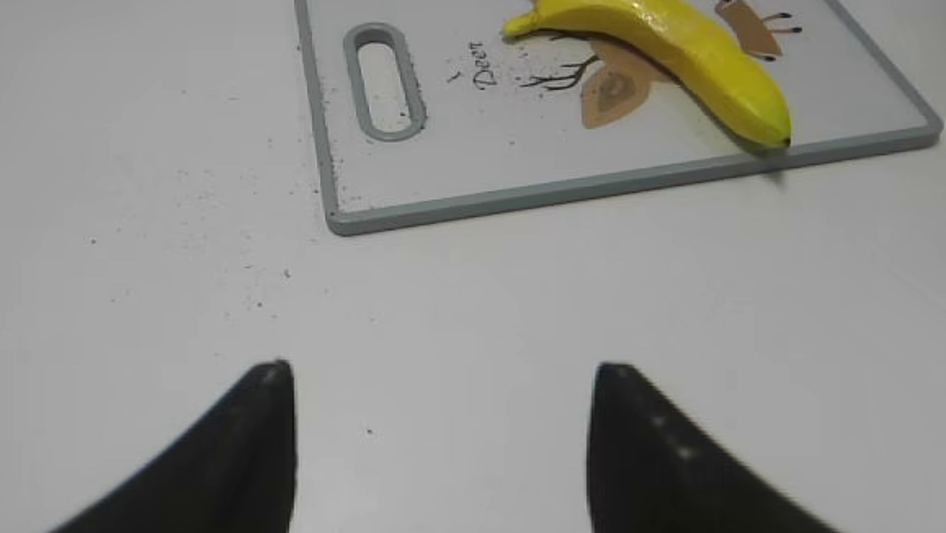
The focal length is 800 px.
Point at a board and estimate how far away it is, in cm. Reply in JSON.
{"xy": [490, 126], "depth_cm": 47.0}
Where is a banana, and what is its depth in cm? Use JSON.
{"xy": [624, 8], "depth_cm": 49.2}
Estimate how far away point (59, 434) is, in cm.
35.6
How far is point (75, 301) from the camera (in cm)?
39.9
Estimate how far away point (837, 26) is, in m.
0.528
